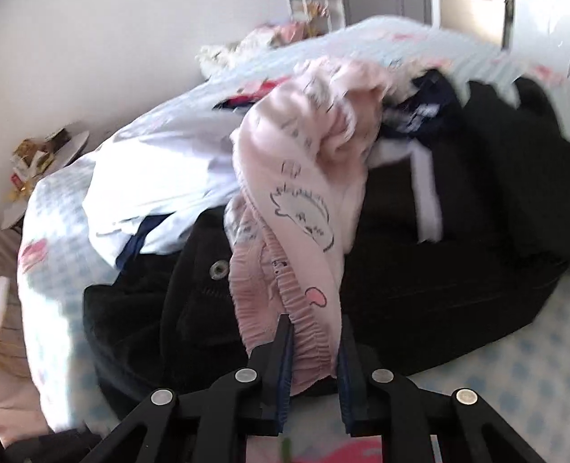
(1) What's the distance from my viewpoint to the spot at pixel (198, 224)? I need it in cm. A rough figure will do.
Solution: 21
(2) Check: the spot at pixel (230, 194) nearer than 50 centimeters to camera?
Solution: Yes.
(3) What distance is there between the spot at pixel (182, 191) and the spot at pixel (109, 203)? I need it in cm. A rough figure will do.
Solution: 11
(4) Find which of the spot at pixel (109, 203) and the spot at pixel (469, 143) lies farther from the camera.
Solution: spot at pixel (109, 203)
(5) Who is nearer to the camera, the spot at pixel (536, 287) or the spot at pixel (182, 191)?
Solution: spot at pixel (536, 287)
